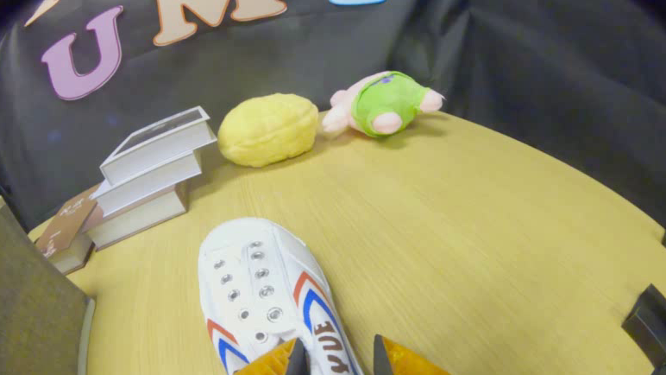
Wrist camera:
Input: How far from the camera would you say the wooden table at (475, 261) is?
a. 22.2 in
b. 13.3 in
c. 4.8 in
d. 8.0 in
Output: d
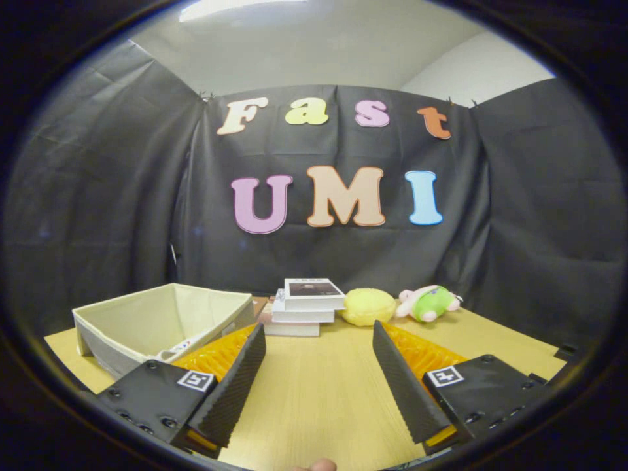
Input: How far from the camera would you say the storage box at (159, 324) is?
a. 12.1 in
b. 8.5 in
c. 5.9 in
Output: a
